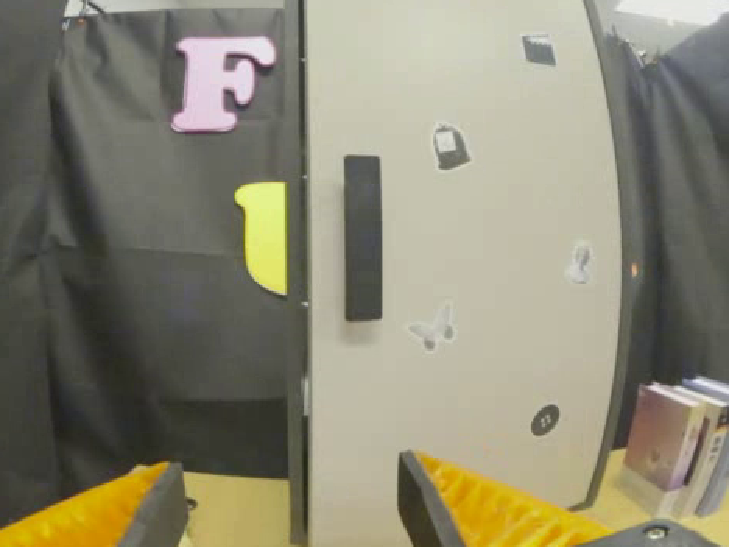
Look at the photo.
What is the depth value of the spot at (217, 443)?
104.3 centimeters
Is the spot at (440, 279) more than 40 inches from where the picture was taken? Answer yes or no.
No
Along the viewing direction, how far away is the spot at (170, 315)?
106.2 centimeters
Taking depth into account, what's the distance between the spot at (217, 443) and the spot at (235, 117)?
94.6 centimeters
